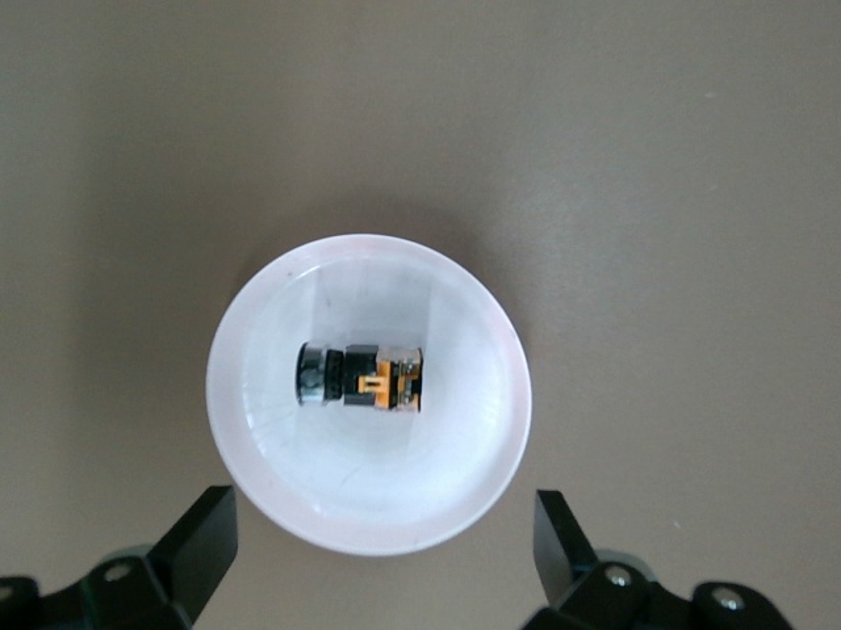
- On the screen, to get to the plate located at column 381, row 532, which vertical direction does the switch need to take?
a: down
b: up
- a: down
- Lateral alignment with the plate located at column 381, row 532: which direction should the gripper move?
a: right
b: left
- b: left
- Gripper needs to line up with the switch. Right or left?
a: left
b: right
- a: left
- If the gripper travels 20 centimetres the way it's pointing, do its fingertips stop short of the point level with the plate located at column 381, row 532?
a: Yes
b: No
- b: No
